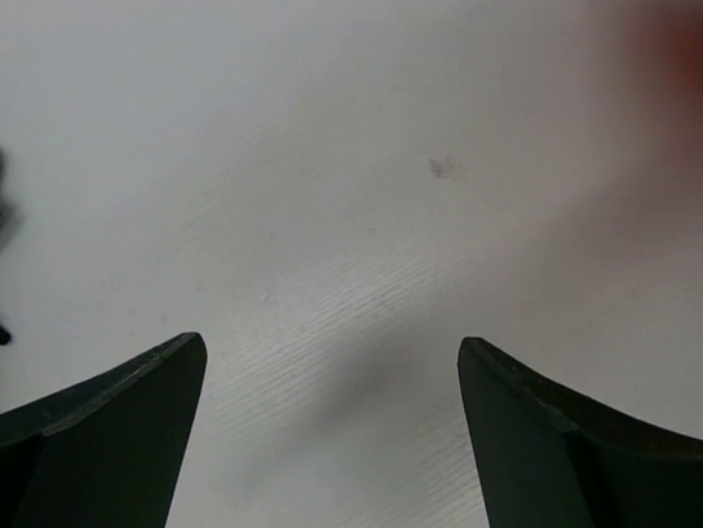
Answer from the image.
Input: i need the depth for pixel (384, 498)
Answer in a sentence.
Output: In camera coordinates, pixel (384, 498) has a depth of 11.5 in.
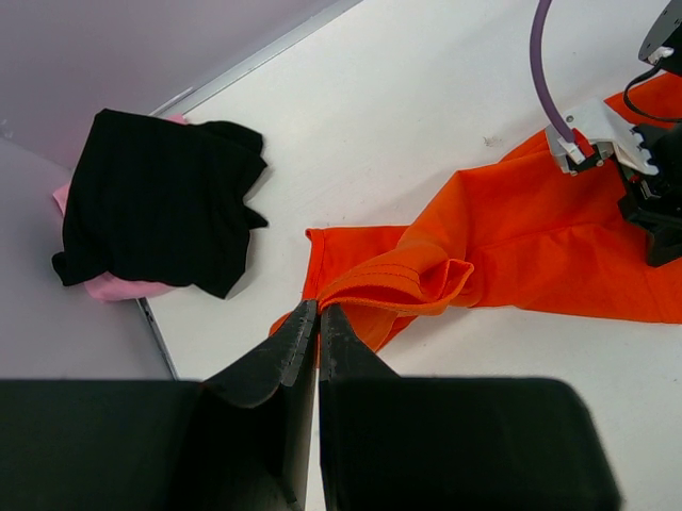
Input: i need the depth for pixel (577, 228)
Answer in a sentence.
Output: In camera coordinates, pixel (577, 228) has a depth of 17.3 in.
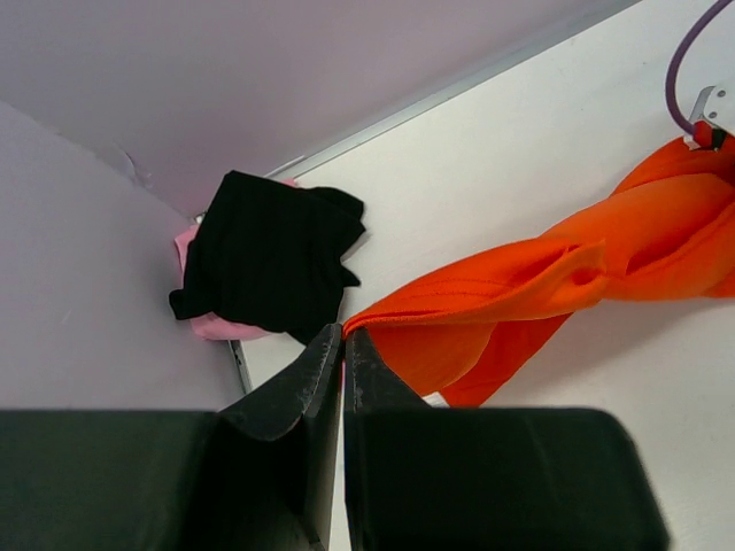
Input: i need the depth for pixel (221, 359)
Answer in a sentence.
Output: In camera coordinates, pixel (221, 359) has a depth of 25.5 in.
